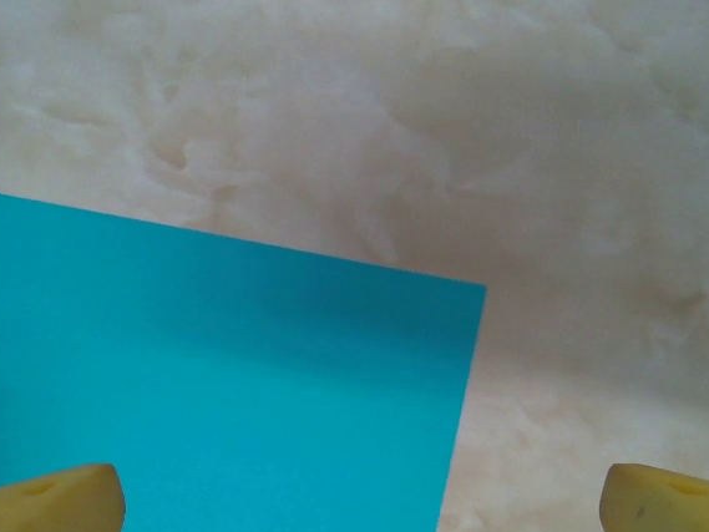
Input: In this picture, the teal paper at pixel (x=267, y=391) is left of the gripper or right? Answer in a sentence.
Output: For the teal paper, it's left.
Input: Robot, how far forward along the gripper's pointing direction is the teal paper from your fingertips? Tell me briefly.
Output: Something like 53 mm.
